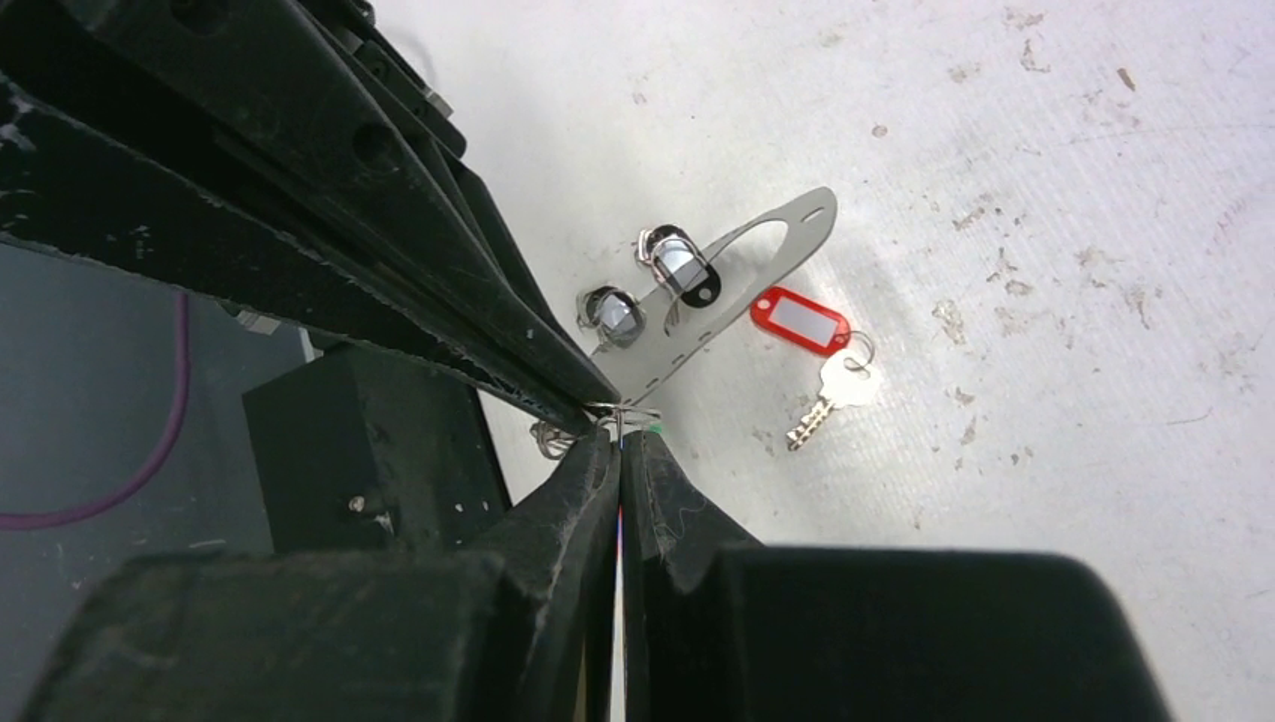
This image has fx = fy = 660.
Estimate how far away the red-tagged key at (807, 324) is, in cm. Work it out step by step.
Actual span ≈ 4.7 cm
Endpoints: (756, 299), (847, 343)
Span in the image = √((847 - 756)² + (343 - 299)²) = 101 px
Depth = focal length × actual span / span in the image = 660 × 4.7 / 101 = 30.7 cm
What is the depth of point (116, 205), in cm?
9.8
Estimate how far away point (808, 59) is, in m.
0.338
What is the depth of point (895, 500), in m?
0.286
